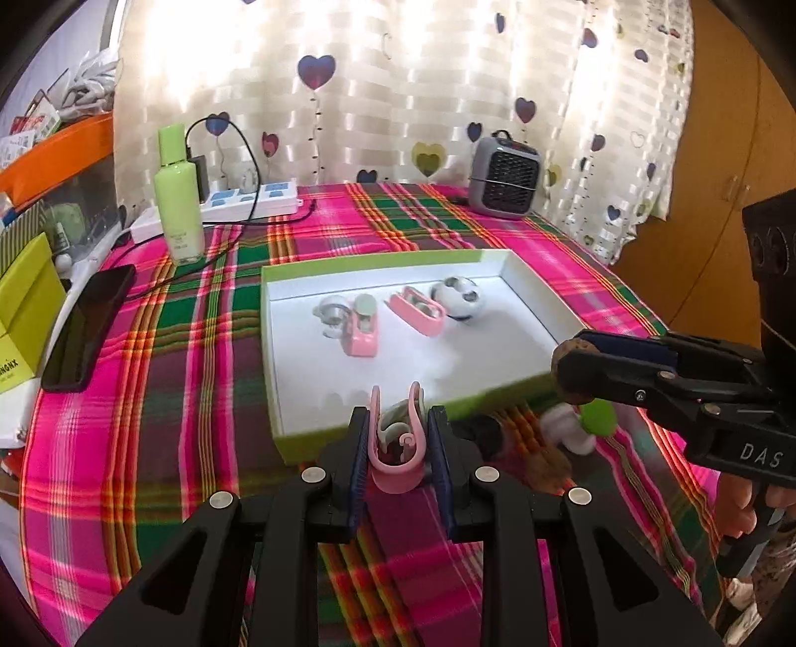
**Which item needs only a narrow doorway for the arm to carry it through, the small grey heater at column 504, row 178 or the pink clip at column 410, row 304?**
the pink clip

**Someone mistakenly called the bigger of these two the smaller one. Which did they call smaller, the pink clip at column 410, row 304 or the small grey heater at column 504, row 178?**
the small grey heater

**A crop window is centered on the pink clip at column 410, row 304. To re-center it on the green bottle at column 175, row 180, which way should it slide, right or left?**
left

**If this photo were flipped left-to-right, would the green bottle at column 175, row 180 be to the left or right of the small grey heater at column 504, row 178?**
right

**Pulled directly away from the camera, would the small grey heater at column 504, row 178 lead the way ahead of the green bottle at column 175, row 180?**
yes

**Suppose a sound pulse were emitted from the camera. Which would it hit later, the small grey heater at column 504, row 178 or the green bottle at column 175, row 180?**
the small grey heater

